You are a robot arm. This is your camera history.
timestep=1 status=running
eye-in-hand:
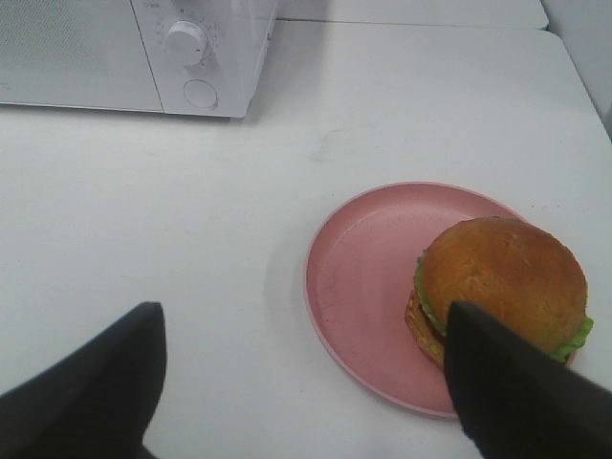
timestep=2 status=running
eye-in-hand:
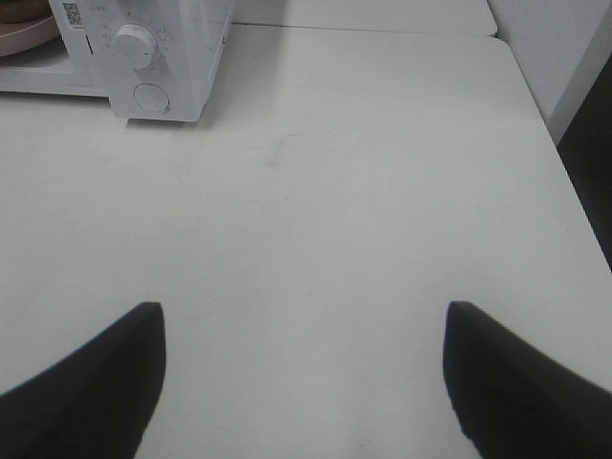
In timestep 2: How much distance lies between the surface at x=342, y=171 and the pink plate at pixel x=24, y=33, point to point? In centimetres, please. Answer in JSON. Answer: {"result_cm": 36.8}
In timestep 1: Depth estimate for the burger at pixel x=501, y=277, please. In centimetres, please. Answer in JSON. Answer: {"result_cm": 27.9}
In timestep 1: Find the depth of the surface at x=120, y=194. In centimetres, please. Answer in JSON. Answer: {"result_cm": 47.8}
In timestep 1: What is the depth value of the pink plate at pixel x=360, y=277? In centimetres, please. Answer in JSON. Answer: {"result_cm": 40.6}
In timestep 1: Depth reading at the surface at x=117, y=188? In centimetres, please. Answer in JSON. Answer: {"result_cm": 48.3}
